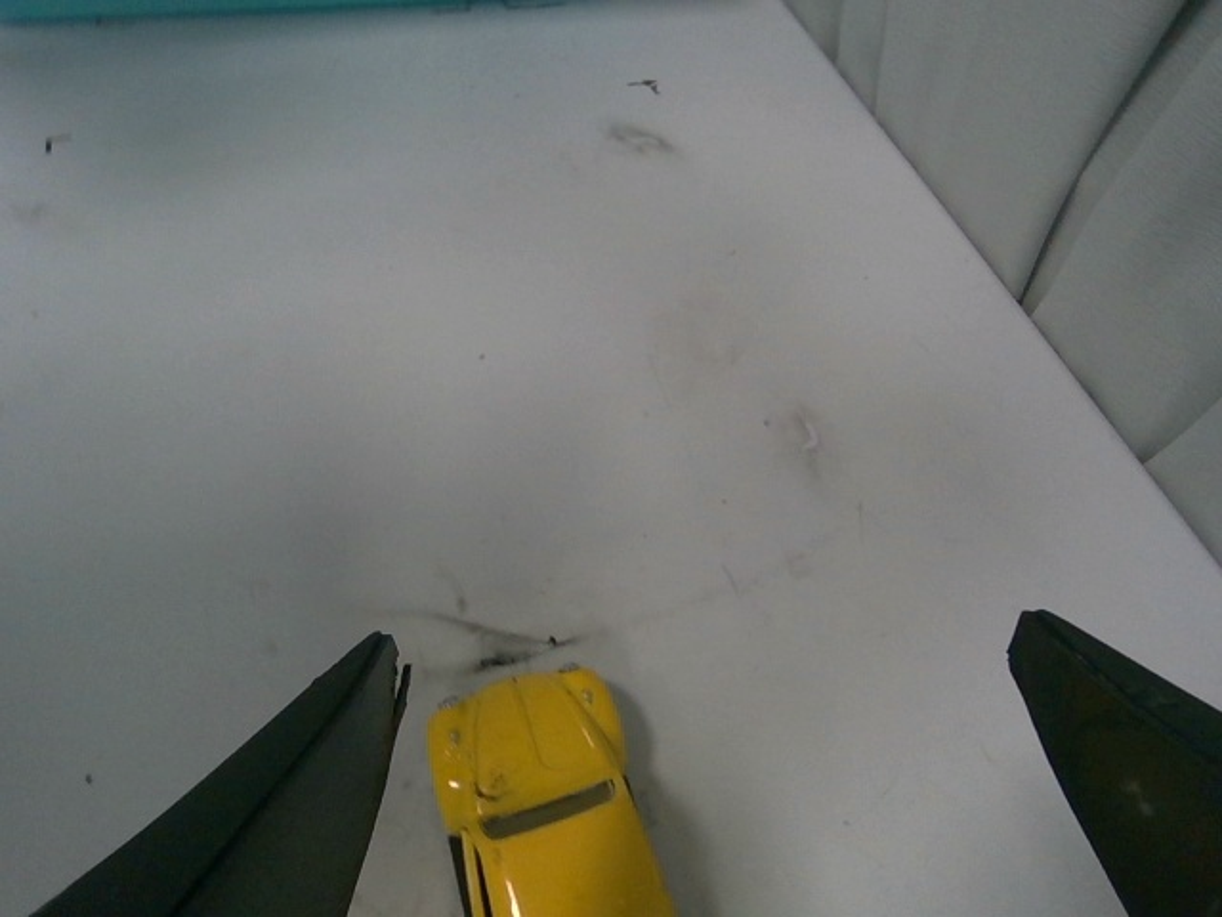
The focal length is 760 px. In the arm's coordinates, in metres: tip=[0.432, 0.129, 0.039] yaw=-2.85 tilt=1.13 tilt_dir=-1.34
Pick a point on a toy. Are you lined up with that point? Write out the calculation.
Toy: pixel (539, 784)
Spot straight below the gripper: (590, 776)
Gap right in the picture ≈ -0.011 m
Gap up in the picture ≈ -0.002 m
Picture right, in the arm's axes = (cos(yaw), sin(yaw)) = (cos(-2.85), sin(-2.85)) = (-0.958, -0.287)
Picture up, in the arm's axes = (-sin(yaw), cos(yaw)) = (0.287, -0.958)
Move = gap right × picture right + gap up × picture up = -0.011 × (-0.958, -0.287) + (-0.002) × (0.287, -0.958) = (0.010, 0.005) m
Target = tip + move = (0.432, 0.129) + (0.010, 0.005) = (0.442, 0.134) m
Distance to move = √(0.010² + 0.005²) = 0.011 m
Lined up (within 0.02 m)? 0.011 < 0.02, so yes
